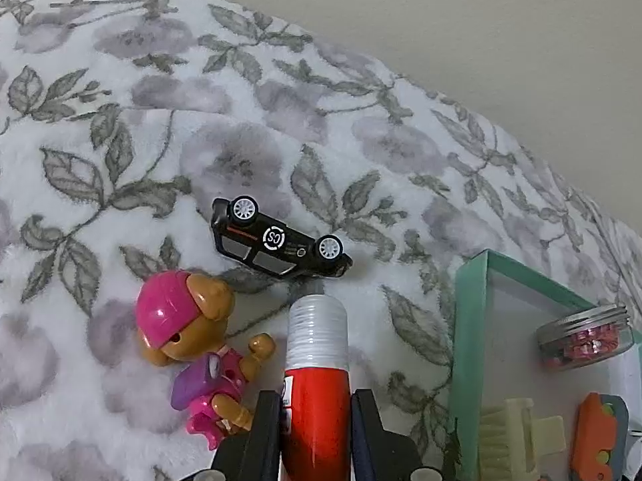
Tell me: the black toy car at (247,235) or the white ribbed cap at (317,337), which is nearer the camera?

the white ribbed cap

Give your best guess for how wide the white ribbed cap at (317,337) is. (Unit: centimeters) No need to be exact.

2 cm

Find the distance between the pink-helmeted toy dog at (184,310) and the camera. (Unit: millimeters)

157 mm

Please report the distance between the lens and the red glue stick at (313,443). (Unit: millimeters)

107 mm

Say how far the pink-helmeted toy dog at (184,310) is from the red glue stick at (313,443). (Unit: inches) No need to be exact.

3 in

